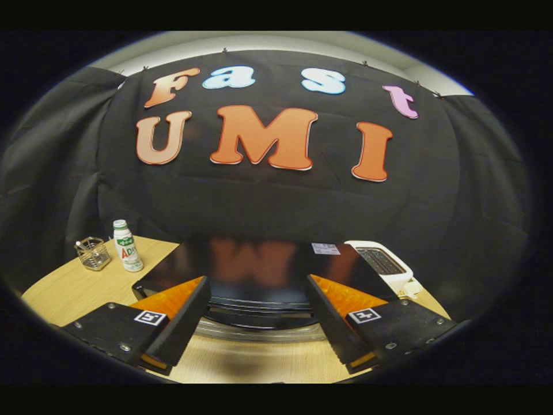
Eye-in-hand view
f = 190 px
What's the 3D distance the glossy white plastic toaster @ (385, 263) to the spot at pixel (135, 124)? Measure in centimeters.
120.5

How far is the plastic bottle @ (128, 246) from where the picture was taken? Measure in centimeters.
38.1

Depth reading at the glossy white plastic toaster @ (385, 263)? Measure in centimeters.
38.9

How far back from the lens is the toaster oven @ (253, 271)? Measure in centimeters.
25.2

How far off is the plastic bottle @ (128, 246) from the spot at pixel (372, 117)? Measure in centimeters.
105.3

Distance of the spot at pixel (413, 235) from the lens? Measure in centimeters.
79.0

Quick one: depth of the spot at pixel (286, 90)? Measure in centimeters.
64.5

